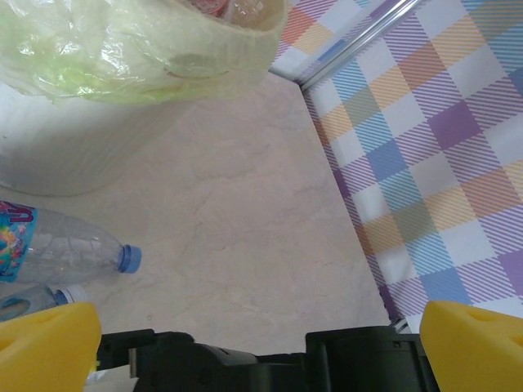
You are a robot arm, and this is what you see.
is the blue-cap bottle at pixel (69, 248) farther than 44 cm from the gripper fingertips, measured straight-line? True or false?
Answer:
False.
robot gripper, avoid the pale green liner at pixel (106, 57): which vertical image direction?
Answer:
Down.
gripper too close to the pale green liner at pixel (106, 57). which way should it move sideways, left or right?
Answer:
Right.
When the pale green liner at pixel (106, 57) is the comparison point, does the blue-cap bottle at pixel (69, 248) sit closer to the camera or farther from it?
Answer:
Farther.
